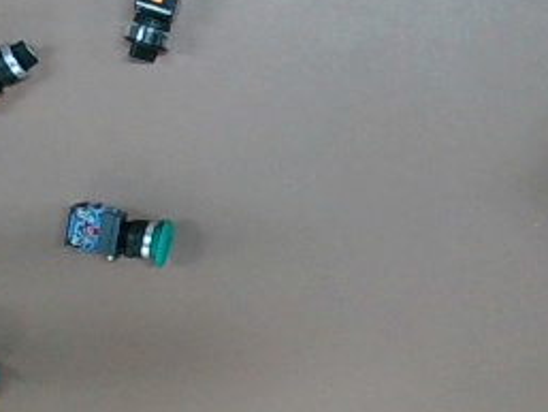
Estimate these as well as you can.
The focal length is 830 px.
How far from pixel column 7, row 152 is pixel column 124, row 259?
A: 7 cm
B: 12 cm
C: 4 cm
B
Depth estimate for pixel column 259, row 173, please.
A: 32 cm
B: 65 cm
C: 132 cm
B
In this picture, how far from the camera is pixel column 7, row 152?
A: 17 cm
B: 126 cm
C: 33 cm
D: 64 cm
D
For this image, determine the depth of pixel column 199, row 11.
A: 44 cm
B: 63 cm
B
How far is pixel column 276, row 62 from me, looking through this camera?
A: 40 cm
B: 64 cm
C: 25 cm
B
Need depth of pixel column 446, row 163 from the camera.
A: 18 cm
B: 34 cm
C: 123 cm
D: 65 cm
D
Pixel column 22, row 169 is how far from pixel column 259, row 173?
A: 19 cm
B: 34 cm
A
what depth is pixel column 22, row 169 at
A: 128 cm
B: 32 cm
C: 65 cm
C
